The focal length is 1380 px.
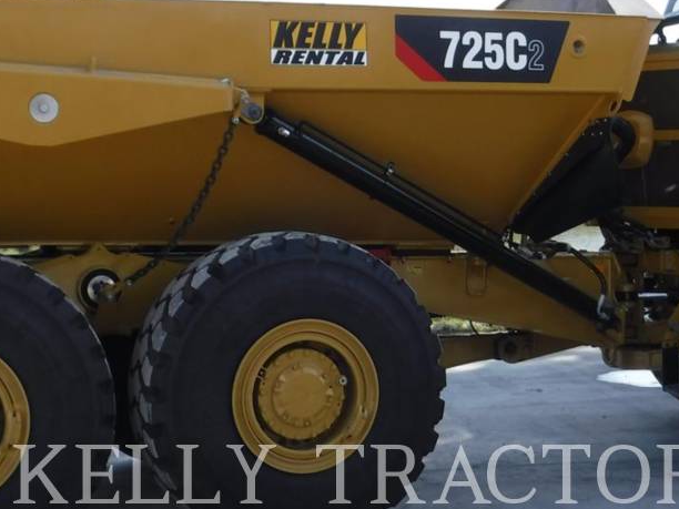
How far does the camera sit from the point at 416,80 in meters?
5.68

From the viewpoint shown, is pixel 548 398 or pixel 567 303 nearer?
pixel 567 303

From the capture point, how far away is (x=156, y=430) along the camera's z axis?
525 cm

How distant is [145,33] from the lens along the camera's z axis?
17.7ft

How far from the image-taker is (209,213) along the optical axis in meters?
6.09

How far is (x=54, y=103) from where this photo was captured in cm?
521

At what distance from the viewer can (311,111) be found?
5.73 metres

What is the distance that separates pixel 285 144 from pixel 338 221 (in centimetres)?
70

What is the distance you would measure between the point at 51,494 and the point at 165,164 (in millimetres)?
1414

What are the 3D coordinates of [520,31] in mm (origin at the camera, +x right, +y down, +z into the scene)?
(766, -942, 5773)

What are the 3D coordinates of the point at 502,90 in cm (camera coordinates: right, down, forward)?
(69, -70, 582)

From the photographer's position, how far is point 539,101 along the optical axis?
5.92 metres

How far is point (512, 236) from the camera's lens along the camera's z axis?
6.83 meters

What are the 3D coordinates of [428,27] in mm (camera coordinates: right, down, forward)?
(370, -943, 5682)

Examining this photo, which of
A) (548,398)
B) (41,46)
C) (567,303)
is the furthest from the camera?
(548,398)

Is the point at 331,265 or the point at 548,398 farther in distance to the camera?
the point at 548,398

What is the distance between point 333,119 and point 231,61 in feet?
1.73

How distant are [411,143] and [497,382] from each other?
358cm

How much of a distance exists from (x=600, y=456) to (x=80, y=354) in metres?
2.96

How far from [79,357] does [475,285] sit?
1.97 m

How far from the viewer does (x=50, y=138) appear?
5.22 meters

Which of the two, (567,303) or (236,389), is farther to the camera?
(567,303)

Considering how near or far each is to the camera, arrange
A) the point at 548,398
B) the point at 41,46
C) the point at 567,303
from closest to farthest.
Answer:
the point at 41,46 < the point at 567,303 < the point at 548,398
